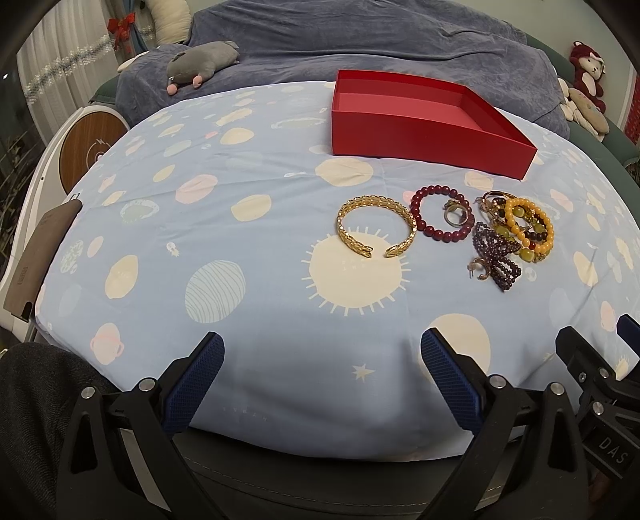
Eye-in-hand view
- pixel [464, 186] depth from viewpoint: 0.207 m.
- pixel [241, 457] depth from viewpoint: 0.098 m.
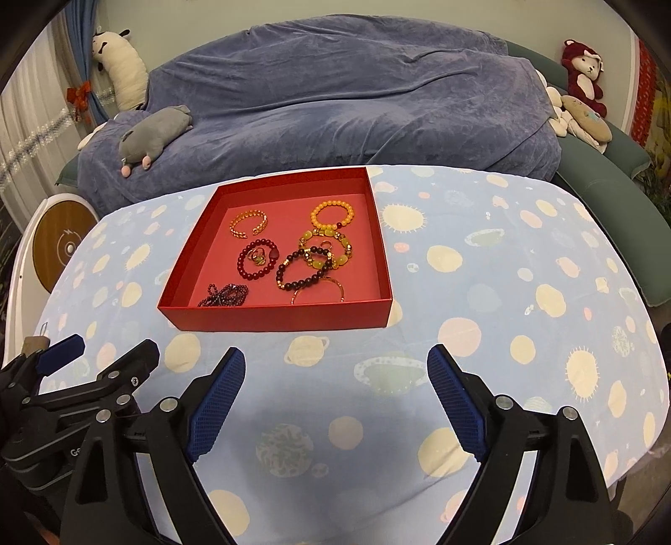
- pixel [426, 258] depth from viewpoint: 0.305 m.
- pixel [397, 105] depth from viewpoint: 0.895 m.
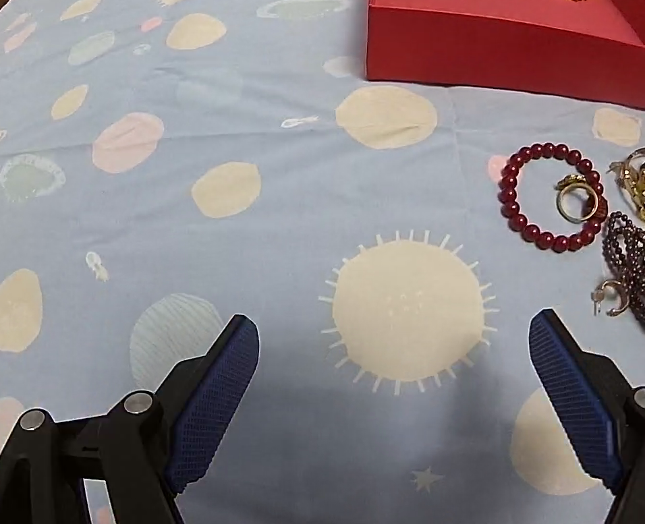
- pixel [637, 199] depth from viewpoint: 0.170 m.
- pixel [244, 493] depth from viewpoint: 0.136 m.
